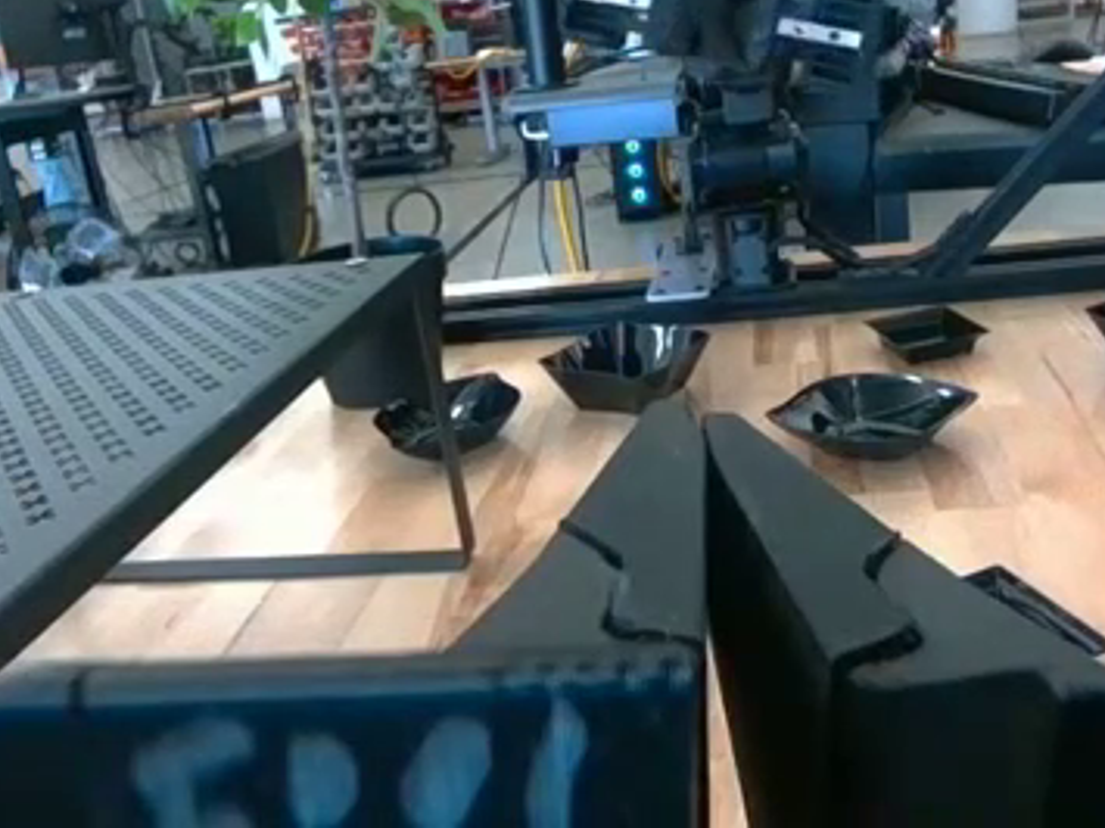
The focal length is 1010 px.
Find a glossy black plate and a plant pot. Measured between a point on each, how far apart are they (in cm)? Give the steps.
Glossy black plate: at (869, 418), depth ≈ 64.1 cm
Plant pot: at (378, 375), depth ≈ 73.1 cm
Difference in the image plane ≈ 33.5 cm
Depth difference = 73.1 - 64.1 = 9.0 cm
Distance = sqrt(difference in the image plane^2 + depth difference^2) = sqrt(33.5^2 + 9.0^2) = 34.7 cm
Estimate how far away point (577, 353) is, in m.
0.801
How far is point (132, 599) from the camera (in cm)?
56.7
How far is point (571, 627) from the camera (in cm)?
6.1
